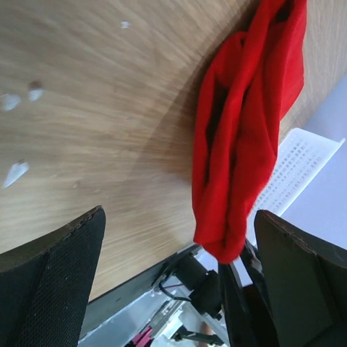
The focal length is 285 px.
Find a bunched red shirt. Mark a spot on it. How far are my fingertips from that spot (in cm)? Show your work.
Where the fingertips would meet: at (181, 209), depth ≈ 14.9 cm
Bunched red shirt: at (245, 130), depth ≈ 20.5 cm
Ahead = object depth - fingertip depth = 20.5 - 14.9 = 5.6 cm
Right of the fingertips ≈ 4.5 cm
Down from the fingertips ≈ -5.0 cm
Distance = sqrt(ahead^2 + right^2 + down^2) = sqrt(5.6^2 + 4.5^2 + (-5.0)^2) = 8.8 cm
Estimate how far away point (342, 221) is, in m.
0.784
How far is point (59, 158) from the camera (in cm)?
15.7
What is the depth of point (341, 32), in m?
0.429
